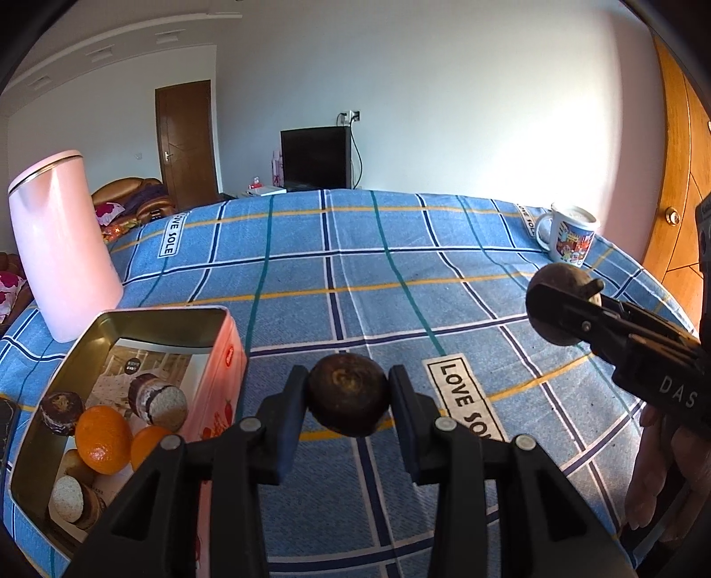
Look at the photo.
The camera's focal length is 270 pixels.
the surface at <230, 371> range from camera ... 6.5 in
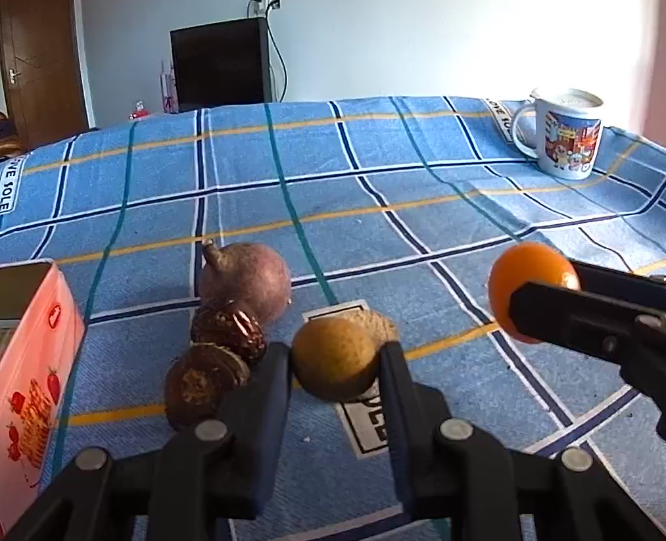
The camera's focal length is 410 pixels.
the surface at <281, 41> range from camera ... 62.2 in
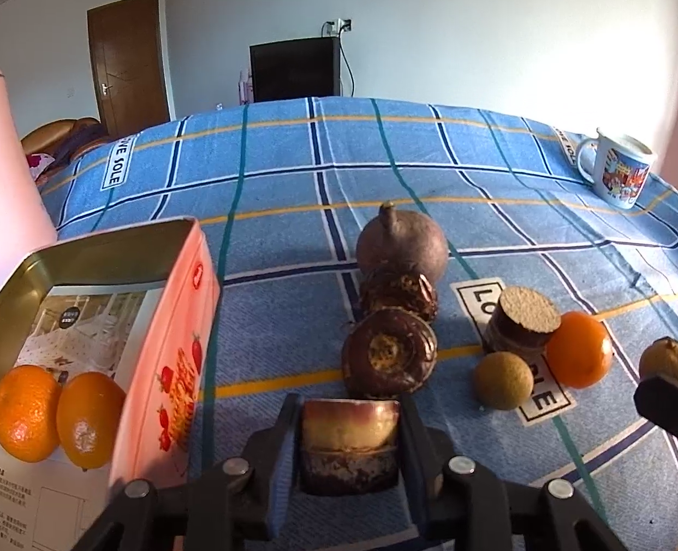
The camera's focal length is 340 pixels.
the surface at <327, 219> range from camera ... 10.0 in
